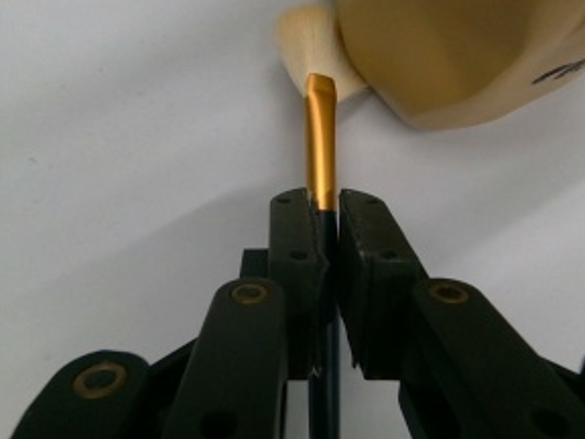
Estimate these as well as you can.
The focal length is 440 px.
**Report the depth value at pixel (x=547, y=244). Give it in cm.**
Approx. 12.4 centimetres.

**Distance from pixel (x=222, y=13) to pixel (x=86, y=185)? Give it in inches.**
Approx. 2.4 inches.

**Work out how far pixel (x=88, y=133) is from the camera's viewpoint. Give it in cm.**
Approx. 11.9 centimetres.

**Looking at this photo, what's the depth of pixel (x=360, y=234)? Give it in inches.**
Approx. 3.3 inches.

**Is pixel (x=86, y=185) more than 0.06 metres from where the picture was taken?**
Yes.

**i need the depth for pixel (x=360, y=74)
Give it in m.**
Approx. 0.104 metres.

